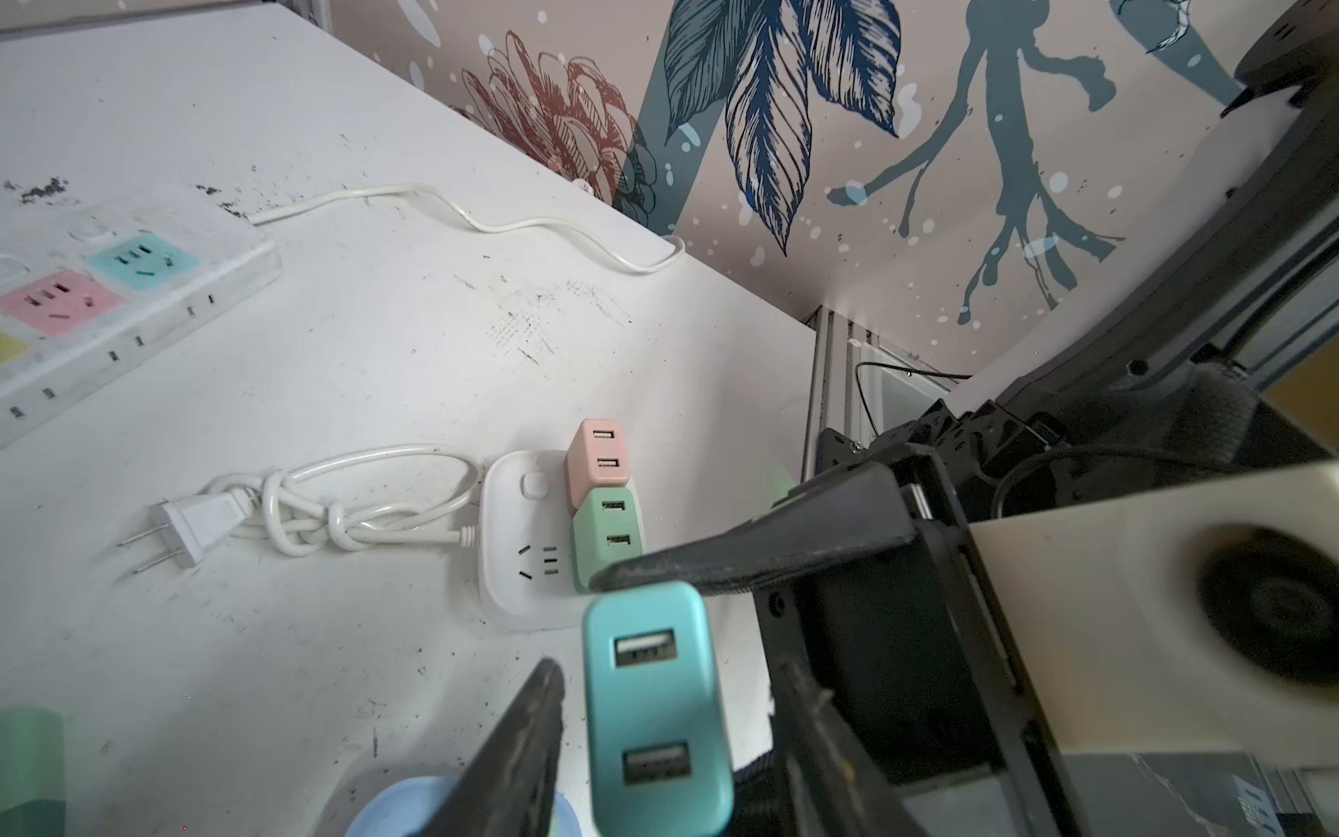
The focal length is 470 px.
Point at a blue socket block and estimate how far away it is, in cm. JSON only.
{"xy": [662, 789], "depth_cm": 8.1}
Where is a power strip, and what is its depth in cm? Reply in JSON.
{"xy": [123, 274], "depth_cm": 26.4}
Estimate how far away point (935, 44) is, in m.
0.42
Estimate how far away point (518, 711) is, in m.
0.08
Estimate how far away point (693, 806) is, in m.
0.08
